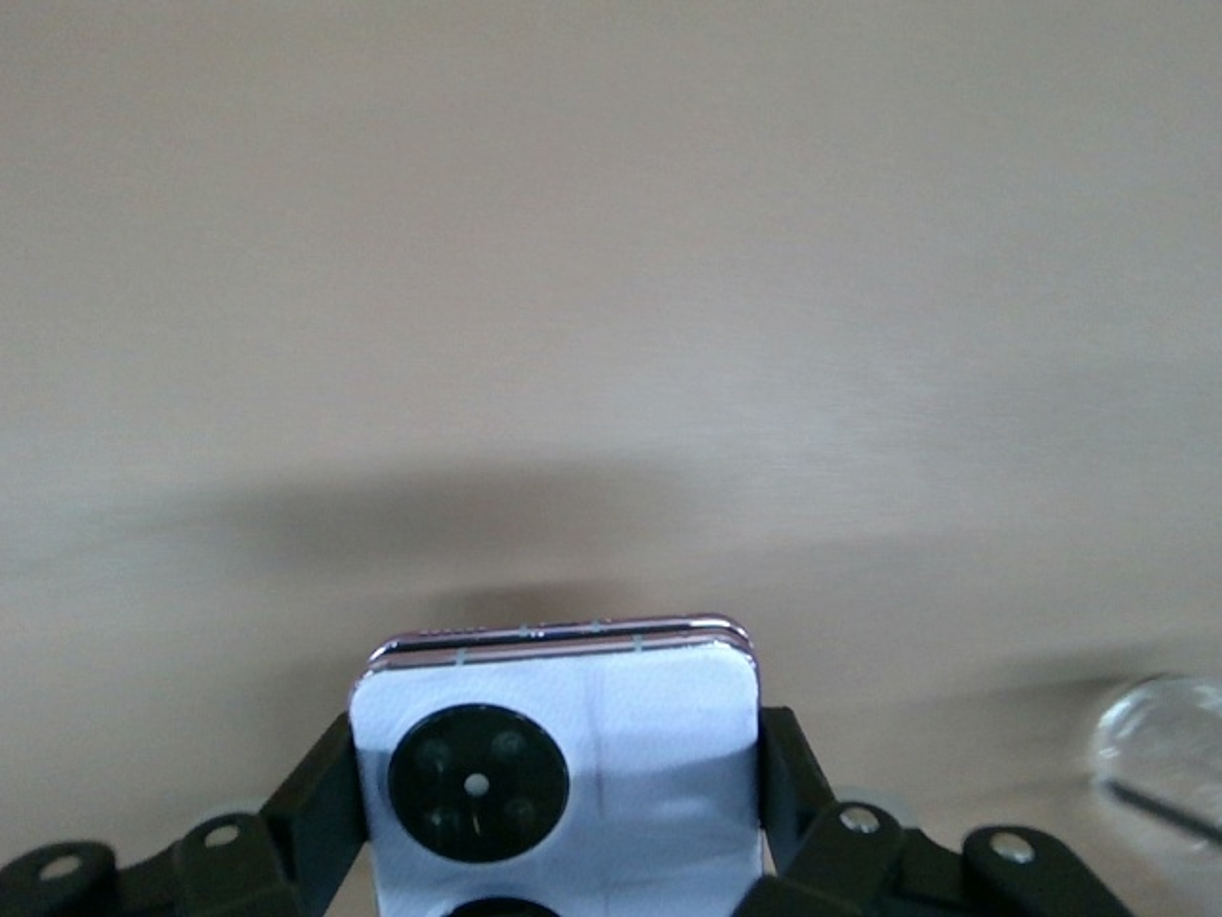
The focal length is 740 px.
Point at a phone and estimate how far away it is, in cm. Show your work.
Pixel: (558, 768)
Endpoints: (360, 771), (755, 766)
Apparent span = sqrt((755 - 360)**2 + (771 - 766)**2) = 395 px
True span ~ 7.2 cm
Depth = focal length * true span / apparent span = 740 * 7.2 / 395 = 13.5 cm
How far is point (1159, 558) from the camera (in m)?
0.242
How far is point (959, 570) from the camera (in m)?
0.241
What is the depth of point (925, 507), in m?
0.241
